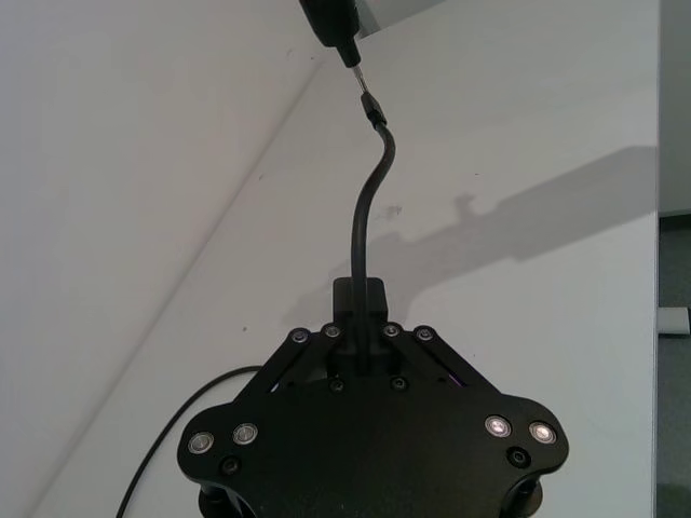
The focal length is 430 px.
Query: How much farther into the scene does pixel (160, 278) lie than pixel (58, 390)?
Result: 5.0 in
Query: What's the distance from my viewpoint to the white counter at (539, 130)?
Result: 17.0 in
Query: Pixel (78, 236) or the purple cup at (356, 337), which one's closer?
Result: I can't tell, because I don't see any purple cup.
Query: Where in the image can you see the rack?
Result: This photo doesn't show any rack.
